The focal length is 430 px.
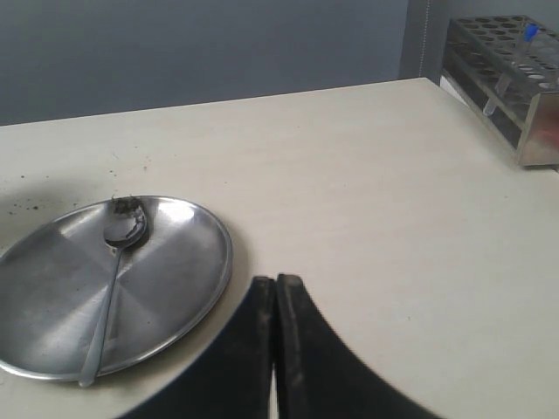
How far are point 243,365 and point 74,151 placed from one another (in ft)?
1.831

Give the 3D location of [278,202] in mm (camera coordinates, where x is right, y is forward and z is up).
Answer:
(0, 452, -12)

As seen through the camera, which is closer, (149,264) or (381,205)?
(149,264)

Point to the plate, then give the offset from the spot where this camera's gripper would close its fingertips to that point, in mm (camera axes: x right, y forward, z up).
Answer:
(188, 288), offset (-73, 232, -48)

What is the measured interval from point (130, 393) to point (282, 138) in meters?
0.358

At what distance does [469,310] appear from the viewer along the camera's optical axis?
32.8 centimetres

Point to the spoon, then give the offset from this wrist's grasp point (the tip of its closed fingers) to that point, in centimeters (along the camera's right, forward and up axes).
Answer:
(113, 271), offset (-13.9, 24.8, -3.8)

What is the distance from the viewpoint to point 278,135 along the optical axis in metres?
0.571

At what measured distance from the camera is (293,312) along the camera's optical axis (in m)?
0.093

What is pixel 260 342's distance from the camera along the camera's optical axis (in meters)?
0.082

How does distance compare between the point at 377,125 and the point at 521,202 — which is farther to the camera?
the point at 377,125

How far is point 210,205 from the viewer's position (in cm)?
45.2

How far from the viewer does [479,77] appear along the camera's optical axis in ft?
1.838

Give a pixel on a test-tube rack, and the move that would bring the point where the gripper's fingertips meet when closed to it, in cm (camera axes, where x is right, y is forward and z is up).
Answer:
[515, 82], offset (26.0, 35.5, 15.0)

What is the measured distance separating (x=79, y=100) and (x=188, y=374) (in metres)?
0.953

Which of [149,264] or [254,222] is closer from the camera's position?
[149,264]

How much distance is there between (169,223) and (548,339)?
1.063 feet

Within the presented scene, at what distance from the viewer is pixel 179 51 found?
35.30 inches

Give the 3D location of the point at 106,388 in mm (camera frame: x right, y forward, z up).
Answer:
(-115, 290, -132)

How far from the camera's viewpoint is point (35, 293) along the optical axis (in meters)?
0.352
